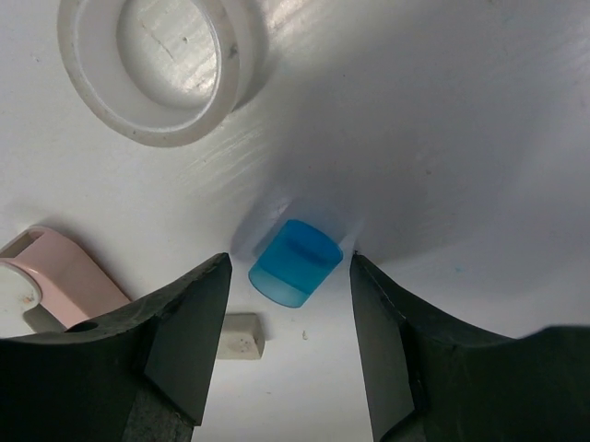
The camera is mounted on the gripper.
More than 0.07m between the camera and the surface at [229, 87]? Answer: yes
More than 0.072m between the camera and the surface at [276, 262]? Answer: yes
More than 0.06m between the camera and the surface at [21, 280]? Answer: yes
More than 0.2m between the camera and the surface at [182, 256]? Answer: no
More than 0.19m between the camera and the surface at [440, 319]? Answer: no
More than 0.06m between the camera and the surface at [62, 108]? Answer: yes
